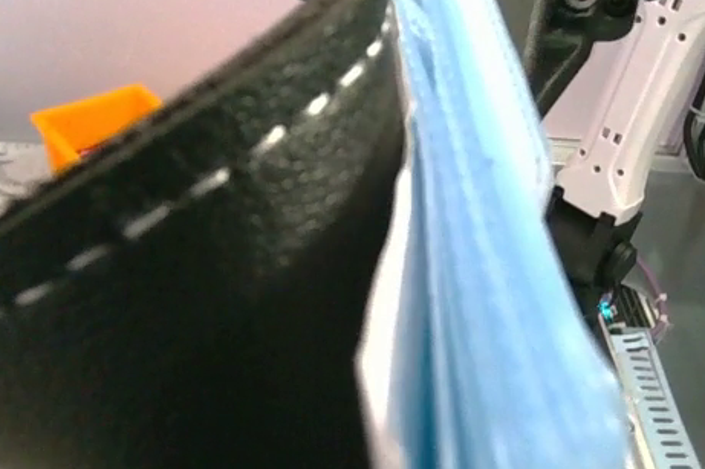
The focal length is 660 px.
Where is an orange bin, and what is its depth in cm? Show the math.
Pixel: (78, 122)
Endpoints: (44, 143), (155, 95)
Apparent span = sqrt((155 - 44)**2 + (143 - 95)**2) = 121 px
Actual span ~ 13.0 cm
Distance = focal length * actual span / apparent span = 660 * 13.0 / 121 = 70.9 cm
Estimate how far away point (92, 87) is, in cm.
80.4
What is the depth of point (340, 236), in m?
0.054
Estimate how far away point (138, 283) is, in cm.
4.5
